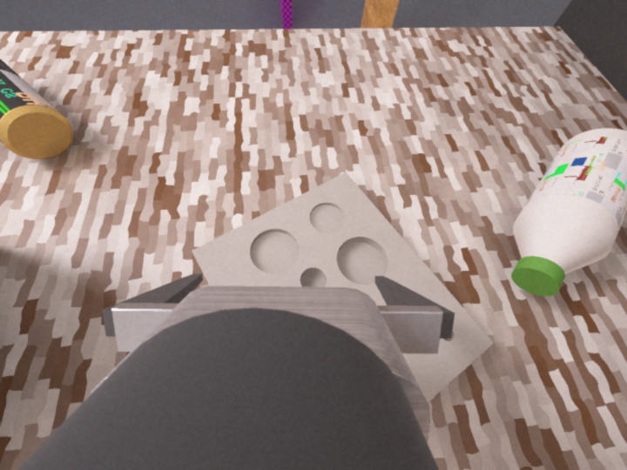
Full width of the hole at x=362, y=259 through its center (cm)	4.3 centimeters
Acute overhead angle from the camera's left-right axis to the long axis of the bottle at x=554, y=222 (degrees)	48 deg
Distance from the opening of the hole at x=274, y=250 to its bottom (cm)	0.6 centimeters
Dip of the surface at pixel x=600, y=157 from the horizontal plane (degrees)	24 deg
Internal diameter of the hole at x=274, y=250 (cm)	4.0 centimeters
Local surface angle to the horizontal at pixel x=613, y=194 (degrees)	10 deg
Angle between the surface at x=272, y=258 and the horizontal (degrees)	0 deg
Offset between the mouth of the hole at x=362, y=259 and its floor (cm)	1.1 centimeters
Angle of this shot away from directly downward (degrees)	27 deg
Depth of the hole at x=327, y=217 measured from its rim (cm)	0.4 centimeters
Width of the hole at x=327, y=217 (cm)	3.2 centimeters
